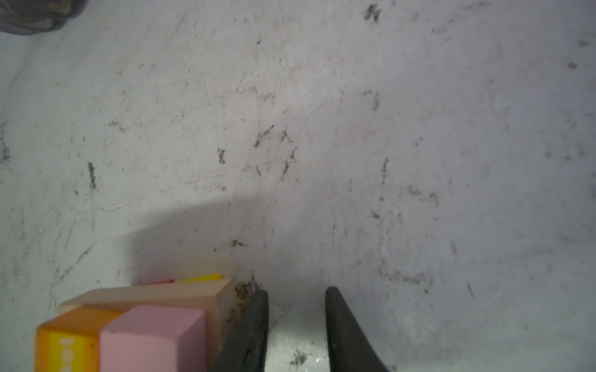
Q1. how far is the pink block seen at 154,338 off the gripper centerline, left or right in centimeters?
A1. 4 cm to the left

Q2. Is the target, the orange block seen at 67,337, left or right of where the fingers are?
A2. left

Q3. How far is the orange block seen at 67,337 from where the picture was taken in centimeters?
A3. about 7 cm

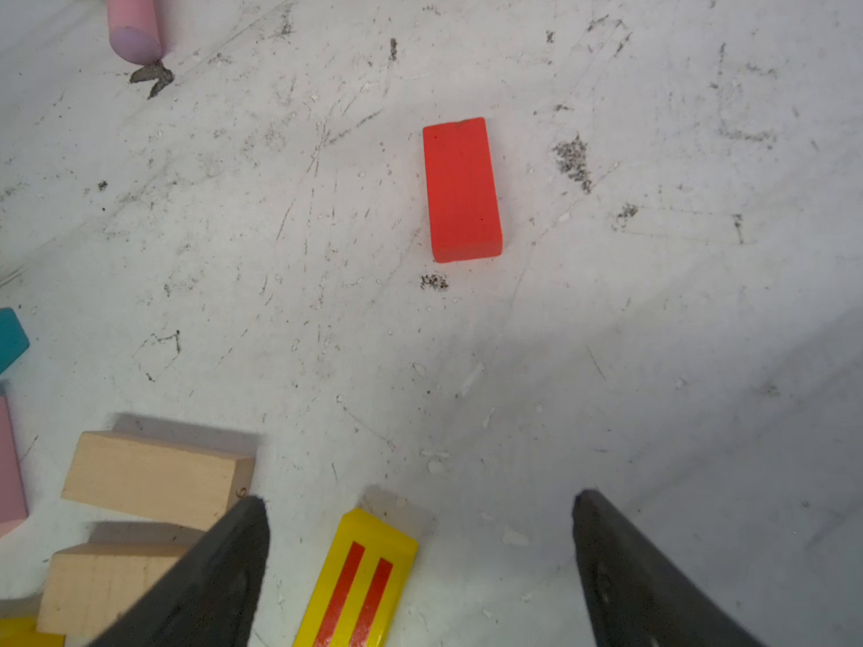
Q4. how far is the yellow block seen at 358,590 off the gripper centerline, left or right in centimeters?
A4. 2 cm to the left

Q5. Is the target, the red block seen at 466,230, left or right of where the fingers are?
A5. right

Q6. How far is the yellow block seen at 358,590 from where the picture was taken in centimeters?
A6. about 13 cm

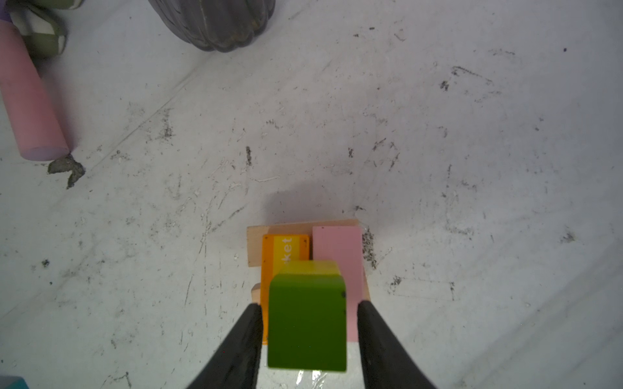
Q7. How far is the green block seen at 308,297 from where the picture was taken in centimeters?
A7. about 8 cm

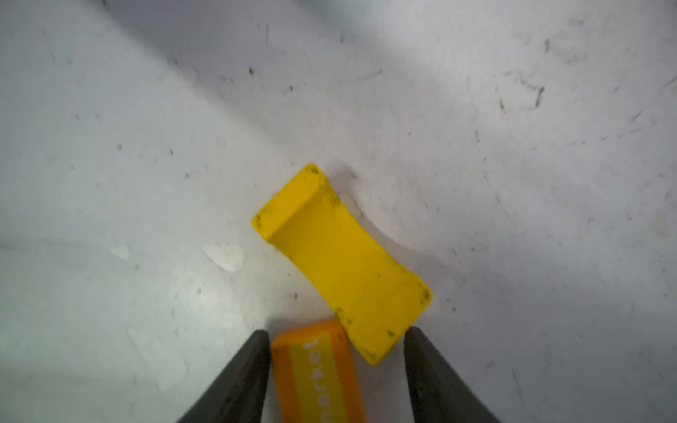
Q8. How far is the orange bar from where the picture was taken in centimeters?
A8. about 8 cm

